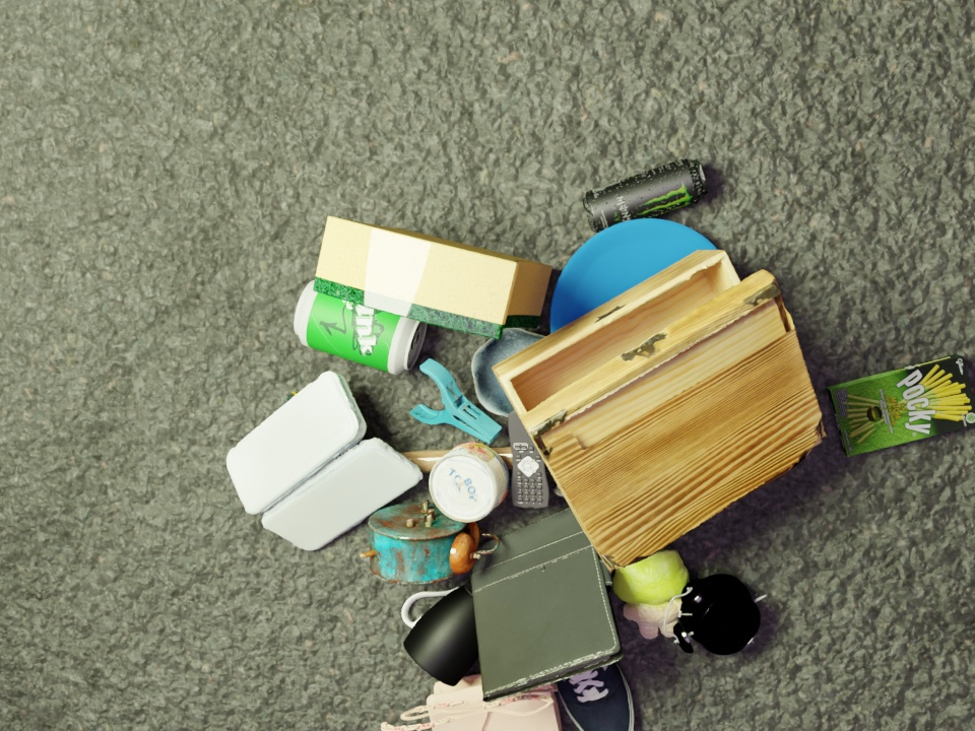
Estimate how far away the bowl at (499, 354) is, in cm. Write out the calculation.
Edges: (519, 327), (485, 410)
Physical size ~ 10.5 cm
Apparent size = sqrt((519 - 485)**2 + (410 - 327)**2) = 90 px
Focal length ~ 930 px
Depth = focal length * physical size / apparent size = 930 * 10.5 / 90 = 108.5 cm
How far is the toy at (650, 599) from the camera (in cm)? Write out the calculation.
Edges: (651, 555), (650, 639)
Physical size ~ 10.1 cm
Apparent size = sqrt((651 - 650)**2 + (639 - 555)**2) = 84 px
Depth = focal length * physical size / apparent size = 930 * 10.1 / 84 = 111.8 cm
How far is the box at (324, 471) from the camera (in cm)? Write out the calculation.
Edges: (245, 510), (361, 413)
Physical size ~ 18.2 cm
Apparent size = sqrt((361 - 245)**2 + (510 - 413)**2) = 151 px
Depth = focal length * physical size / apparent size = 930 * 18.2 / 151 = 112.1 cm
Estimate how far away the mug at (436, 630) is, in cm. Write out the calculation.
Edges: (454, 589), (453, 685)
Physical size ~ 11.8 cm
Apparent size = sqrt((454 - 453)**2 + (685 - 589)**2) = 96 px
Depth = focal length * physical size / apparent size = 930 * 11.8 / 96 = 114.3 cm
